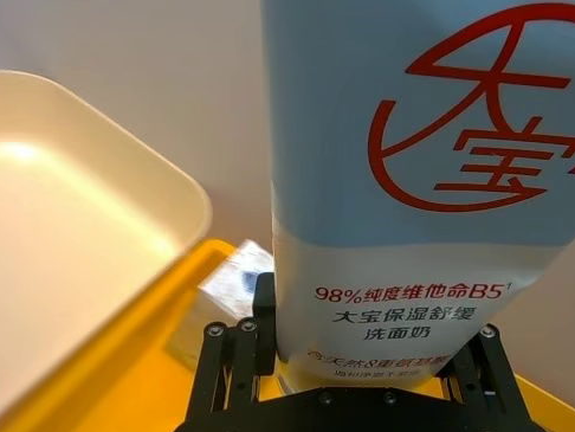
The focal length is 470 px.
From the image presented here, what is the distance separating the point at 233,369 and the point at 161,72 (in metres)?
0.292

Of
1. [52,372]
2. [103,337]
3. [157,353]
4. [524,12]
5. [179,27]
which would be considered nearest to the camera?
[524,12]

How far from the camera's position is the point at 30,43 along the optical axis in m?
0.431

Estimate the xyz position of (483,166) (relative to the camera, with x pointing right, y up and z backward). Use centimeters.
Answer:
(3.1, 0.8, -7.2)

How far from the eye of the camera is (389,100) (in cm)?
6.3

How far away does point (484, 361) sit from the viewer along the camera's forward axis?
5.44 inches

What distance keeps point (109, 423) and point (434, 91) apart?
34.7 cm

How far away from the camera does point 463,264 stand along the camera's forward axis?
93mm

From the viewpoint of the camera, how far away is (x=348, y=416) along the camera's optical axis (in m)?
0.117

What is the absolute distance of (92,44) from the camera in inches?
15.47

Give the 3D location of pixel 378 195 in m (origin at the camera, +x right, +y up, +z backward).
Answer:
(0.015, 0.003, -0.077)

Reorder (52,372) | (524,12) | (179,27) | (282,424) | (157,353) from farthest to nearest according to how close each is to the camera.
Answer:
(157,353) → (179,27) → (52,372) → (282,424) → (524,12)

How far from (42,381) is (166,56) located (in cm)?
23.7

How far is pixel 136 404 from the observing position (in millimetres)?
349

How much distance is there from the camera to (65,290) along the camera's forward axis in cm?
39.3

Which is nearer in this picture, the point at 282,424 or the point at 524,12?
the point at 524,12

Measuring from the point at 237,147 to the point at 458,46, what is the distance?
1.057 ft

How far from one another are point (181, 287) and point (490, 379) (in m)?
0.259

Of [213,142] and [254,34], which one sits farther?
[213,142]

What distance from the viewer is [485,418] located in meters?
0.115

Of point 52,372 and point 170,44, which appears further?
point 170,44

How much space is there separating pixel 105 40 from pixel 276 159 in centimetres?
36.3

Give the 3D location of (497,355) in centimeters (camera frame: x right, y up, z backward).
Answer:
(6.4, -4.3, -13.8)
